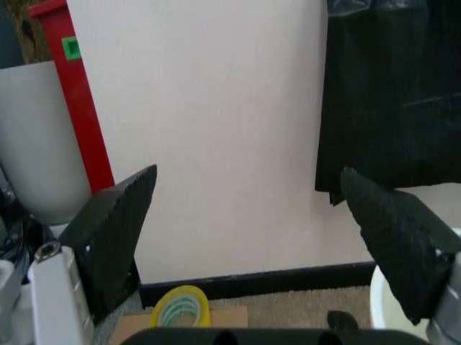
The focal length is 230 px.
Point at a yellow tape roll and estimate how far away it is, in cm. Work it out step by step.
Pixel: (183, 300)
Endpoints: (156, 305), (208, 306)
Size in pixels = sqrt((208 - 156)^2 + (306 - 305)^2) = 52 px
Actual size ≈ 11.5 cm
Depth = focal length * actual size / size in pixels = 230 * 11.5 / 52 = 50.9 cm
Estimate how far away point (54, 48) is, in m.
0.59
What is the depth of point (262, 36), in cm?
43.1
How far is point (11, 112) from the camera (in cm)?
65.6
